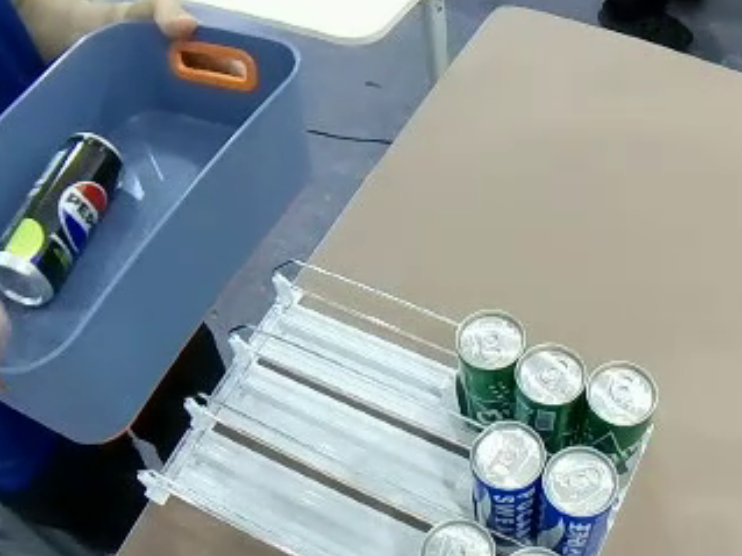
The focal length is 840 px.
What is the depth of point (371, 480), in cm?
71.1
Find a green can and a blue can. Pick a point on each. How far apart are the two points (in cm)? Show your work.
Green can: at (552, 373), depth ≈ 59.9 cm
Blue can: at (578, 475), depth ≈ 56.2 cm
Gap in the image plane ≈ 7.2 cm
Depth gap = 59.9 - 56.2 = 3.7 cm
Distance = sqrt(gap in the image plane^2 + depth gap^2) = sqrt(7.2^2 + 3.7^2) = 8.1 cm
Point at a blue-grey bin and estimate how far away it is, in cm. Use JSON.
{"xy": [240, 152], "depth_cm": 48.5}
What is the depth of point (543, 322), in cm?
78.8
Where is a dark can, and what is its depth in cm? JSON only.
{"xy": [70, 196], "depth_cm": 50.8}
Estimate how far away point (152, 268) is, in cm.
45.0
